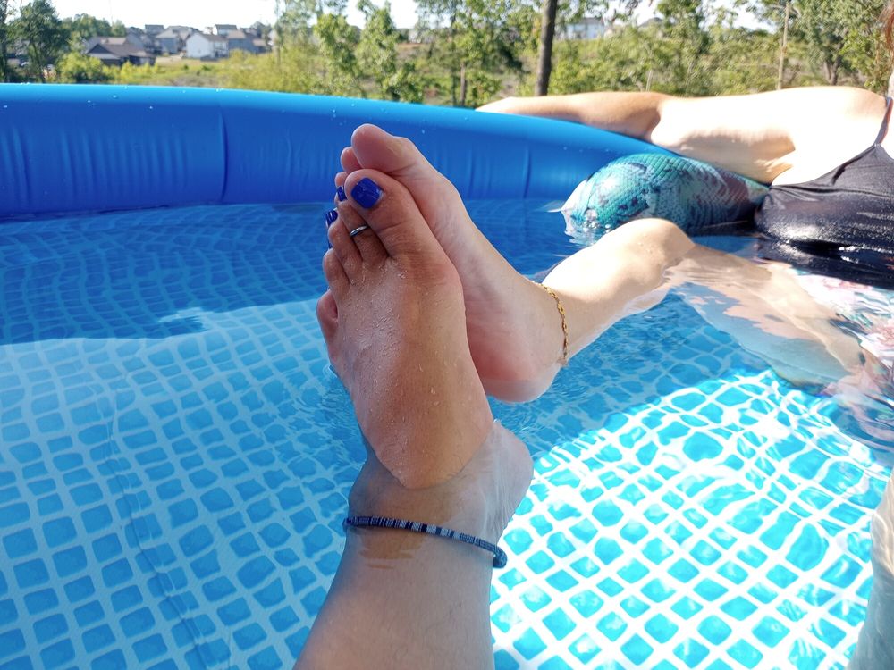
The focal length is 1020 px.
the surface at <783, 360> depth value	86 cm.
sensor-to-gold bracelet at <563, 323> distance	74 cm.
the gold bracelet at <563, 323> → the beaded ankle bracelet at <427, 531> length	24 cm.
depth to the surface at <628, 407>	82 cm.
distance camera to the beaded ankle bracelet at <427, 531>	55 cm.
